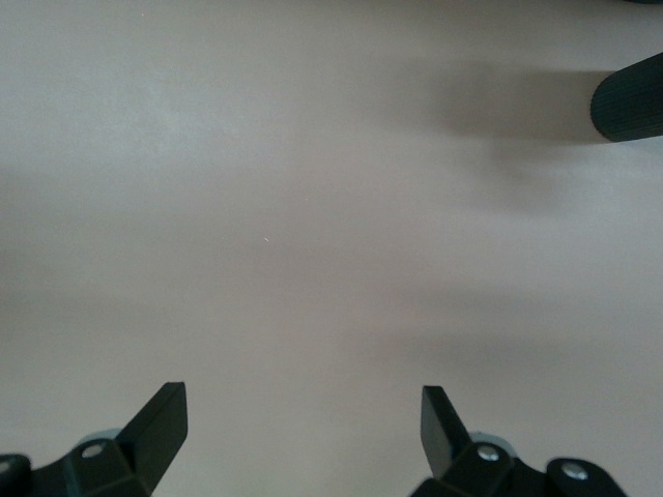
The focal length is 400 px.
> What depth would a depth sensor at the camera report for point <634, 214> in mm? Roughly is fine.
Roughly 572 mm from the viewpoint.
> Let me check the distance from point <344, 403> to point <367, 234>. Report lengths in mm. Roughly is fine.
My estimate is 259 mm.
> From the camera's point of view, is point <367, 234> more than 1300 mm away?
Nope.
> How far does the camera sit from point <264, 101> in mm? Roughly is fine.
Maybe 539 mm.
> Give me the range from the camera to point <344, 403>. Report lengths in mm. Roughly is fine.
Close to 606 mm.
> Pick the farther one: point <34, 76> or point <526, 400>.
I'd go with point <526, 400>.
> distance camera point <141, 163>
Report lengths in mm. Roughly is fine.
Around 548 mm.
